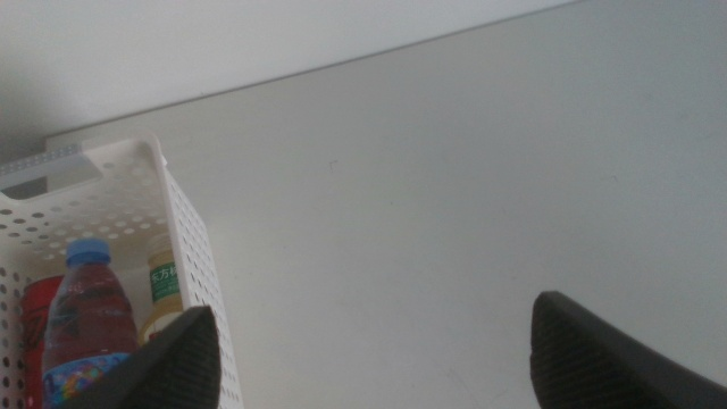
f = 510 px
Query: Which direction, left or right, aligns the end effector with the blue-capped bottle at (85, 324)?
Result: left
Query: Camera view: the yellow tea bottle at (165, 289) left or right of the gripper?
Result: left
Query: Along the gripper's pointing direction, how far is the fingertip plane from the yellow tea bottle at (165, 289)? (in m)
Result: around 0.281 meters
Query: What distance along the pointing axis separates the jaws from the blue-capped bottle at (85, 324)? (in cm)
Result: around 20.5 centimeters
